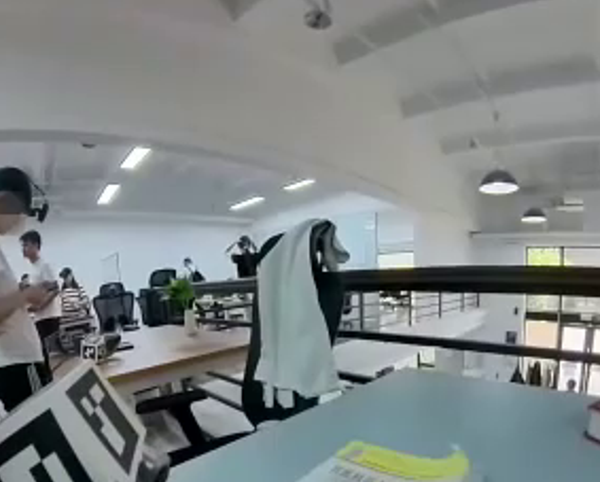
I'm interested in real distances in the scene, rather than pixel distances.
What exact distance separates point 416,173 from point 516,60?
225.8 cm

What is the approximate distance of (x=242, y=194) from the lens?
21.441ft

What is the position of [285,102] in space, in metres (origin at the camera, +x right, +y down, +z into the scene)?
(-0.203, -1.513, 3.720)

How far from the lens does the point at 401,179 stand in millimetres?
4900

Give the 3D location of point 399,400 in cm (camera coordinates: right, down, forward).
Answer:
(18.1, 30.0, 54.1)

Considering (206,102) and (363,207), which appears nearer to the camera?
(206,102)

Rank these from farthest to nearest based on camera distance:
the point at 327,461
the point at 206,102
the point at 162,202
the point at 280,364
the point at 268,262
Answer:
the point at 162,202 → the point at 206,102 → the point at 268,262 → the point at 280,364 → the point at 327,461

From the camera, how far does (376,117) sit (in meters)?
4.63

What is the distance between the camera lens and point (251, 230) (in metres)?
6.74

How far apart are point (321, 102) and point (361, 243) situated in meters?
2.50

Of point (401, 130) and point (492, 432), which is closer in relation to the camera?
point (492, 432)

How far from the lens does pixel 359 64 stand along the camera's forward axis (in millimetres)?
3934

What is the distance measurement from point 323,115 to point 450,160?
3.02m

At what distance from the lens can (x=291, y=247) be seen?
952 millimetres

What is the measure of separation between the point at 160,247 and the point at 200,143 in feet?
11.01

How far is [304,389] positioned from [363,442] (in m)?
0.39

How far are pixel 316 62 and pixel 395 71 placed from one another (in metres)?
0.97

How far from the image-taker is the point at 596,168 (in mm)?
4259

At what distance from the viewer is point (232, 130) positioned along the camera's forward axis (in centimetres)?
331.5

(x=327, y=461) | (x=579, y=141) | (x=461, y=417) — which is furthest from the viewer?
(x=579, y=141)

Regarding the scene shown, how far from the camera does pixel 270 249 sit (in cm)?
107.8

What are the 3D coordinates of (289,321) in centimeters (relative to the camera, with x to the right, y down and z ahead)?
(-3.3, 20.9, 85.5)

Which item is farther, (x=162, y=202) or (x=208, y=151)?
(x=162, y=202)
